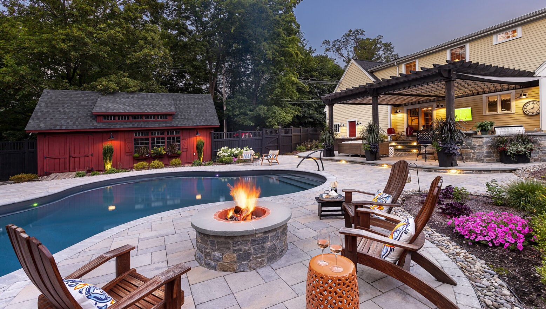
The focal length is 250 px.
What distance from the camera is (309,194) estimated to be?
19.8 ft

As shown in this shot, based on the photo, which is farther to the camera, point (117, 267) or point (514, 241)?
point (514, 241)

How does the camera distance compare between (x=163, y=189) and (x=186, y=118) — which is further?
(x=186, y=118)

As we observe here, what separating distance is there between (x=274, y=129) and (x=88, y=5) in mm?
12625

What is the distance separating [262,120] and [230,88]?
4.51 m

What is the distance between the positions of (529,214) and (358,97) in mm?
9174

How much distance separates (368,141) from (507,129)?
4772 millimetres

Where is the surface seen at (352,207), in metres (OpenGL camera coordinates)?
(1.11, -0.74, -3.53)

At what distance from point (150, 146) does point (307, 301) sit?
13.1 m

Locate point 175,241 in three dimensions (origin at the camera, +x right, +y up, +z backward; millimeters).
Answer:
(-1349, -1201, -3527)

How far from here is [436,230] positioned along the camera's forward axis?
141 inches

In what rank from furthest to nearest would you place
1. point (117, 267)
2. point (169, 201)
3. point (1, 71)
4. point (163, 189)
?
1. point (1, 71)
2. point (163, 189)
3. point (169, 201)
4. point (117, 267)

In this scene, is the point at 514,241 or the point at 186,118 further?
the point at 186,118

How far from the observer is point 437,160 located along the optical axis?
414 inches

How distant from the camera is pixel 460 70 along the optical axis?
823 cm

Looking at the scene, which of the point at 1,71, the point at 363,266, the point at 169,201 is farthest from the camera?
the point at 1,71

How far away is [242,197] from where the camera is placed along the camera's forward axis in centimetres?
347

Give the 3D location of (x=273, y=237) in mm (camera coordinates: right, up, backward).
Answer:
(8, -936, -2877)

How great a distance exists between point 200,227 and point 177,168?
33.1 feet

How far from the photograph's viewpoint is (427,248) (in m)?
3.06

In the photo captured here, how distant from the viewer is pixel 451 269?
2568 millimetres

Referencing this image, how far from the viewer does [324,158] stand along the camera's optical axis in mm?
13430

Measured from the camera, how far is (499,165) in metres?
8.29
